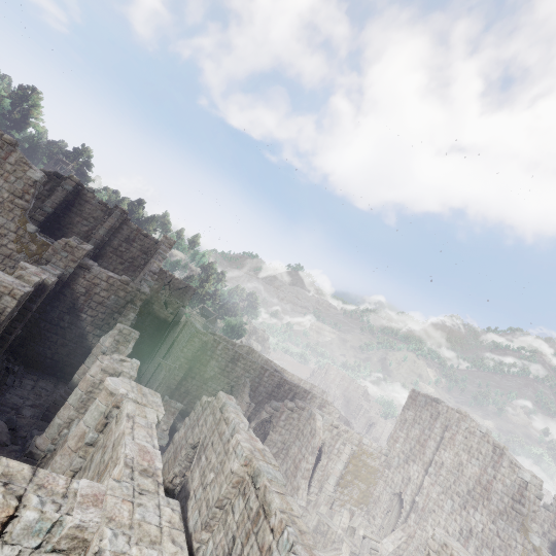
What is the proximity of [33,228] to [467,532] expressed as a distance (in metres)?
33.9

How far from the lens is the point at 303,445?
81.7 feet

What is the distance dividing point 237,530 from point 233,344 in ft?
97.9

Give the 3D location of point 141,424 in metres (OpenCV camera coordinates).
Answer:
(-3.07, 3.30, 7.63)

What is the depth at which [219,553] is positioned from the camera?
358 inches

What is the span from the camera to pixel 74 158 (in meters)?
66.2

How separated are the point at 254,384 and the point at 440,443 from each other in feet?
51.7

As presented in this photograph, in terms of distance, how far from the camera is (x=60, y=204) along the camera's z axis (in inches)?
1108

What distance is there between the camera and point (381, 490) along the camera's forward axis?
29.2 m

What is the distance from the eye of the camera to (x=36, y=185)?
66.2 ft

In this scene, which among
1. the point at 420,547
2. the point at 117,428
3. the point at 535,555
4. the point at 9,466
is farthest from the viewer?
the point at 420,547

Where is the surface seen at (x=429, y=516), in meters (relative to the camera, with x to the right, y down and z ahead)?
(11.11, 17.34, 24.69)

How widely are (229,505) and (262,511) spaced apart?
1929mm

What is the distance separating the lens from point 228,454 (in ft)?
36.0

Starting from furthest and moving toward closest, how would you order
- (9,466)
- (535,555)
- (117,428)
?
(535,555)
(117,428)
(9,466)

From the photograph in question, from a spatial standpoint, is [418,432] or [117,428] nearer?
[117,428]

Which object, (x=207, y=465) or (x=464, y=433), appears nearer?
(x=207, y=465)

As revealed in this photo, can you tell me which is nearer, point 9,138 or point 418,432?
point 9,138

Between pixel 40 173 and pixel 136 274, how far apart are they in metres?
12.5

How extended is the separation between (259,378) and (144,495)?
24740mm

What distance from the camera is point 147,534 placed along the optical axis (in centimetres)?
464

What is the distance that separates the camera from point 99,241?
96.9ft

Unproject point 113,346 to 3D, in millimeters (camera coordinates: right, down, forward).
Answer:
(-8839, 3667, 18087)
